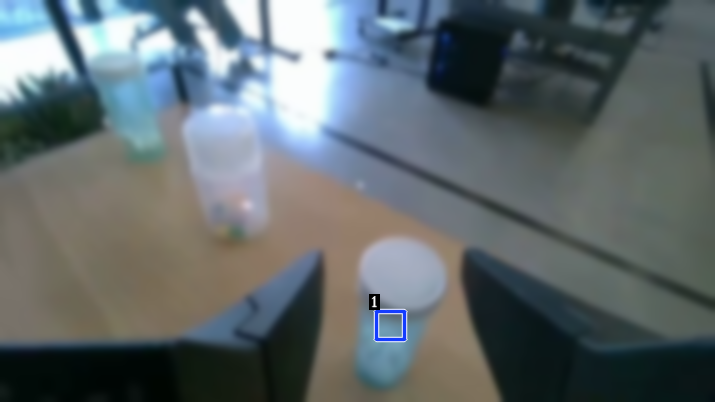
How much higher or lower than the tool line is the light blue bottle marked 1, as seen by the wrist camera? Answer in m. down 0.019 m
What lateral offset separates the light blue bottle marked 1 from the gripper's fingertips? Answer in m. left 0.003 m
